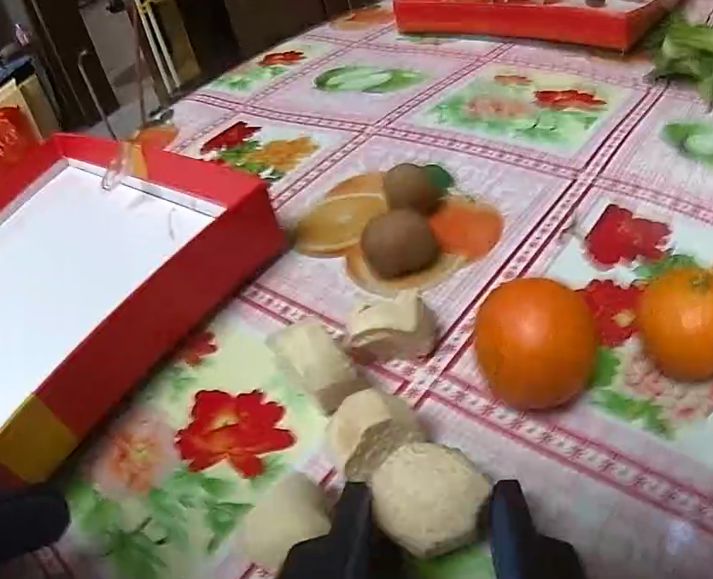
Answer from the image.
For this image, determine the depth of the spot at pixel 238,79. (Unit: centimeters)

39.3

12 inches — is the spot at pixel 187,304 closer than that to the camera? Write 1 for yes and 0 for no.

1

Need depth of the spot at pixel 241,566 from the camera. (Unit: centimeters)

12.3

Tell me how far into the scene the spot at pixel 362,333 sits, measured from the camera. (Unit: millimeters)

150

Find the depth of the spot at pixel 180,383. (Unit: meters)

0.178

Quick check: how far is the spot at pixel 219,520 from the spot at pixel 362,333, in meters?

0.068

